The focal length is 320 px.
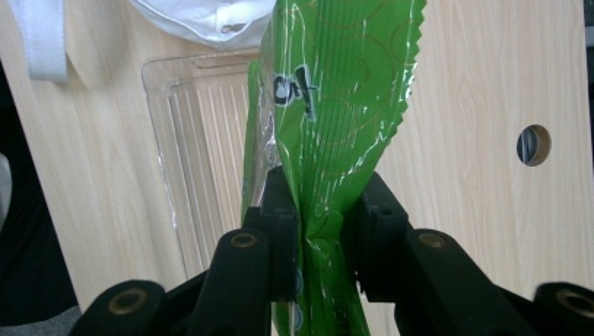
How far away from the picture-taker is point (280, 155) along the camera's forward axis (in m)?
0.083

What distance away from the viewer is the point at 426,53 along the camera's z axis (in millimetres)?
337

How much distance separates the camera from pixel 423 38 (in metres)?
0.334

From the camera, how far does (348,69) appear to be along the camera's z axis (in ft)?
0.250

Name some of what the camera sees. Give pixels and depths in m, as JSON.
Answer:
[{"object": "packet", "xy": [333, 105], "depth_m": 0.078}, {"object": "tray", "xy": [196, 142], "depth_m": 0.296}]

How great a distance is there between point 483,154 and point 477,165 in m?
0.015

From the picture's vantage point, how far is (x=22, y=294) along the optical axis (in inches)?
13.14

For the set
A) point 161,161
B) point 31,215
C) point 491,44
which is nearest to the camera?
point 161,161

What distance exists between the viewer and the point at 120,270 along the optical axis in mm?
292

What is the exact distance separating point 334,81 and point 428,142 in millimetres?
302

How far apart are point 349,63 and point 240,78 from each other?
0.787ft

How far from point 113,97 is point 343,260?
27.4 centimetres

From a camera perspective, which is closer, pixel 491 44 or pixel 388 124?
pixel 388 124

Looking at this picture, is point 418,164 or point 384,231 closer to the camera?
point 384,231

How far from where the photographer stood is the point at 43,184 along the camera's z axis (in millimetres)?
270

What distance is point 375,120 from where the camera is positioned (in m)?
0.080

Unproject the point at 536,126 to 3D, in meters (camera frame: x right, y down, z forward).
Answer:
(0.283, -0.049, 0.377)

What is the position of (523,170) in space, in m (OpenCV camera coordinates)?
(0.269, 0.003, 0.378)
